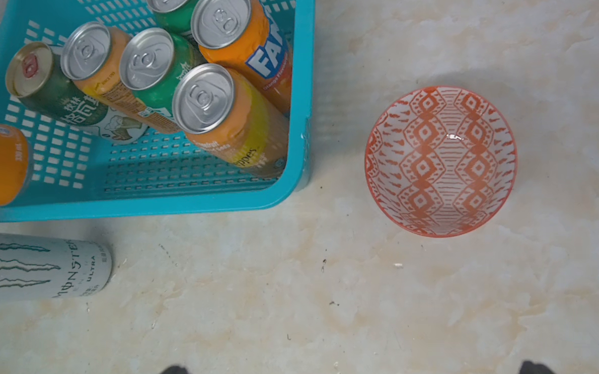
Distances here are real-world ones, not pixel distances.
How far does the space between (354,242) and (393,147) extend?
0.301 feet

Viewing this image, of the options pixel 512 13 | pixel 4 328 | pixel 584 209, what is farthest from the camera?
pixel 4 328

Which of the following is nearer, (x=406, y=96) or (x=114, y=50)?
(x=406, y=96)

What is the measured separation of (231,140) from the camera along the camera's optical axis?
278 mm

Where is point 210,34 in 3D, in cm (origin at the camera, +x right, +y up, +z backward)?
(-6.8, 11.3, -28.3)

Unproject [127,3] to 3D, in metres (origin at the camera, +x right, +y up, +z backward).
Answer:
(-0.194, 0.199, -0.429)

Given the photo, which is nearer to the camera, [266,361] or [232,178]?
[266,361]

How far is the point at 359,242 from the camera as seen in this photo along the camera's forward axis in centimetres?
31.8

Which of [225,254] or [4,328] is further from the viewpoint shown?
[4,328]

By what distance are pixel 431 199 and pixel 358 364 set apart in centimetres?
14.9

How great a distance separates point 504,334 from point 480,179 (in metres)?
0.12

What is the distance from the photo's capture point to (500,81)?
289 millimetres

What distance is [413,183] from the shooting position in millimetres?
294

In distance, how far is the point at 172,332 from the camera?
38.4 cm

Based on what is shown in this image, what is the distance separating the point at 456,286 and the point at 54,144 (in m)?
0.45

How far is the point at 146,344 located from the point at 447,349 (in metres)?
0.31

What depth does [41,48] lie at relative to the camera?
0.36m

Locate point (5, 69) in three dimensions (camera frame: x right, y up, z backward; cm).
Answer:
(-29.3, 11.4, -40.0)

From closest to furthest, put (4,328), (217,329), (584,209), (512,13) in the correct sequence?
(584,209), (512,13), (217,329), (4,328)

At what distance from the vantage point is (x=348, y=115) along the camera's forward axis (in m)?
0.35

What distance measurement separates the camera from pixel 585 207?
0.24m

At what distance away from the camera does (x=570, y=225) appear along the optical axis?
0.25 metres

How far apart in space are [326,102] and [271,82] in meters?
0.07
